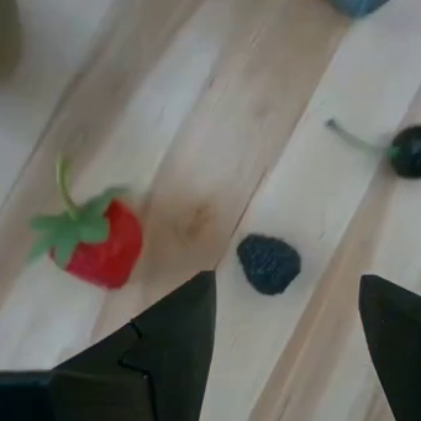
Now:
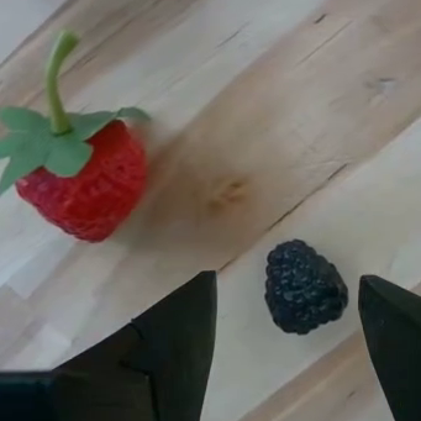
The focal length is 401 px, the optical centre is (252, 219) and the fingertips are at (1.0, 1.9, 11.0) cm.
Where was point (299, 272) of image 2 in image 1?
[260, 252]
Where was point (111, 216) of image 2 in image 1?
[127, 264]
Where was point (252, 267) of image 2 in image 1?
[233, 261]
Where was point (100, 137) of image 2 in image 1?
[109, 211]
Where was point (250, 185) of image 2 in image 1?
[209, 208]
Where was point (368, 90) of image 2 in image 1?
[259, 117]
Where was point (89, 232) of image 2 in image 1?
[116, 280]
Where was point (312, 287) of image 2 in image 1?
[272, 257]
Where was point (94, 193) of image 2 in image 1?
[116, 248]
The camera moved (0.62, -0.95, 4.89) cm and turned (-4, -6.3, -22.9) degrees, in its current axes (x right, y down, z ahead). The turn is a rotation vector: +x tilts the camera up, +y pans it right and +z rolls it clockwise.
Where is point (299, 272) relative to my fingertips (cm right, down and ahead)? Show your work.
Same point in image 1: (260, 252)
Lens distortion: small
Without the rotation = (260, 252) rotated by (4, 6.3, 22.9) degrees = (295, 234)
Parallax in y = 234 - 272 = -38 px
Pixels from centre = 234 - 219 = 15 px
Depth = (focal length * move down - pixels from centre * move ahead) / parallax = (401 * (-0.95) - 15 * 4.89) / (-38) = (-380.95 - 73.35) / (-38) = -454.3 / (-38) = 12.0 cm
Right of the camera = (x - centre x) * depth / focal length = (299 - 252) * 12.0 / 401 = 1.4 cm
Down from the camera = (y - centre y) * depth / focal length = (272 - 219) * 12.0 / 401 = 1.6 cm
Offset = (right, down, depth) - fingertips = (1.4, 1.6, 12.0) - (1.0, 1.9, 11.0) = (0.4, -0.3, 1.0) cm
Between the fingers? maybe
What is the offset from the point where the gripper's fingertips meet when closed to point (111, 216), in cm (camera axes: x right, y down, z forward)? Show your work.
Same point in image 1: (127, 264)
Lens distortion: small
Without the rotation = (127, 264) rotated by (4, 6.3, 22.9) degrees = (171, 194)
Parallax in x = 171 - 111 = 60 px
Pixels from centre = 171 - 252 = -81 px
Depth = (focal length * move right - pixels from centre * move ahead) / parallax = (401 * 0.62 - (-81) * 4.89) / 60 = (248.62 - (-396.09)) / 60 = 644.71 / 60 = 10.7 cm
Right of the camera = (x - centre x) * depth / focal length = (111 - 252) * 10.7 / 401 = -3.8 cm
Down from the camera = (y - centre y) * depth / focal length = (216 - 219) * 10.7 / 401 = -0.1 cm
Offset = (right, down, depth) - fingertips = (-3.8, -0.1, 10.7) - (1.0, 1.9, 11.0) = (-4.8, -2.0, -0.3) cm
Between the fingers? no
